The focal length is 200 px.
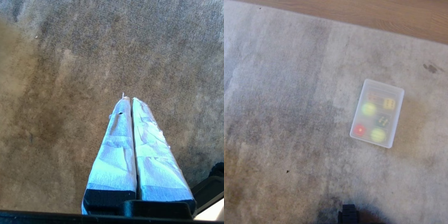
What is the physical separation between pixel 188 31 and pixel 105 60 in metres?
0.254

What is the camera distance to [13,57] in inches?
22.26

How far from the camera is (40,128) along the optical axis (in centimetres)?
56.9

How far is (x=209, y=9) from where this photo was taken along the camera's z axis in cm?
58.1

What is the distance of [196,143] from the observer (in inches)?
23.05

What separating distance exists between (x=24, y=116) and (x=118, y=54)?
0.317 meters

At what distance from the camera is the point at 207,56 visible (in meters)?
0.581

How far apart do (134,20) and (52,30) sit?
236 millimetres

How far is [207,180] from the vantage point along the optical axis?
1.329 ft

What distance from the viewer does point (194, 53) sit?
58.0 cm

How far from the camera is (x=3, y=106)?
0.565 metres

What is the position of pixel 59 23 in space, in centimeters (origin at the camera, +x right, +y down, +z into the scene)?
(-14.9, -25.0, 56.9)

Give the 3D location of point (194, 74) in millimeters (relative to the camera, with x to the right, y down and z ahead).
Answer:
(237, -107, 580)

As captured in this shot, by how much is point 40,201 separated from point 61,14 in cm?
53.8

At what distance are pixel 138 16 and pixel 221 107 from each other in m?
0.354

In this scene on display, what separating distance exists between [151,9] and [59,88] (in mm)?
344

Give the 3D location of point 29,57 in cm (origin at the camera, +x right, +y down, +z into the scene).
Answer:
(-23.1, -15.4, 56.7)

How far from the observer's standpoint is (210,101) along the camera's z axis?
583mm
